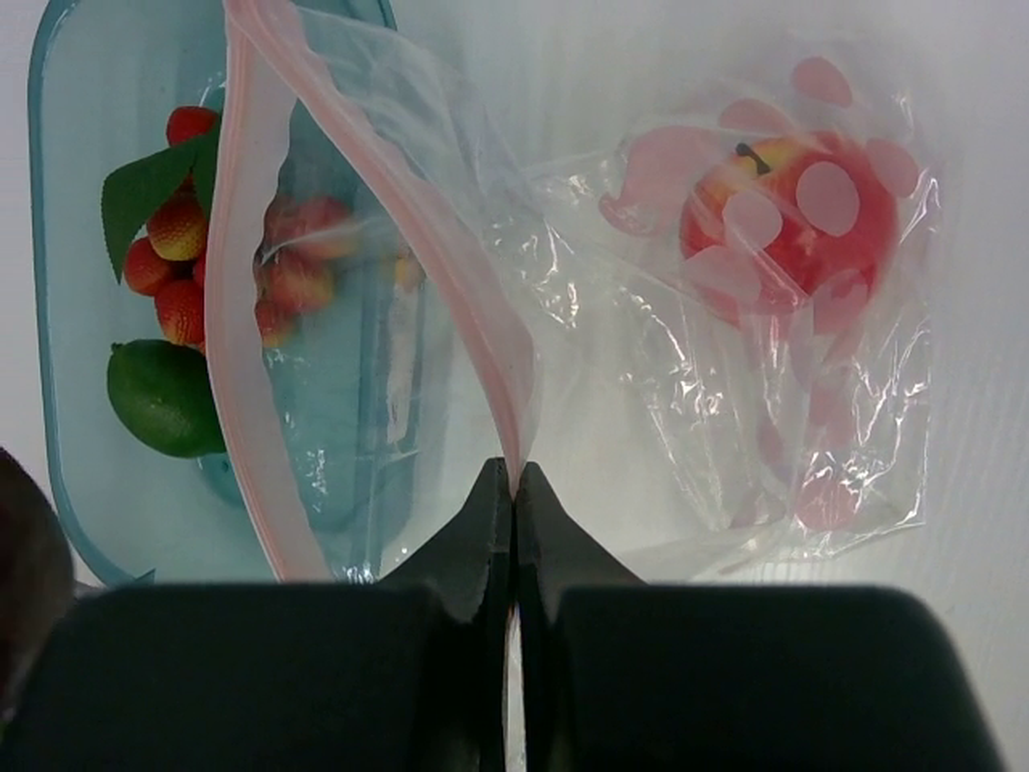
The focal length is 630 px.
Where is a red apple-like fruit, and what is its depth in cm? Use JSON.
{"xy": [833, 242], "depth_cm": 28.3}
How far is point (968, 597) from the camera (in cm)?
28.7
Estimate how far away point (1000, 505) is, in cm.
27.7
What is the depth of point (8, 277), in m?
0.518
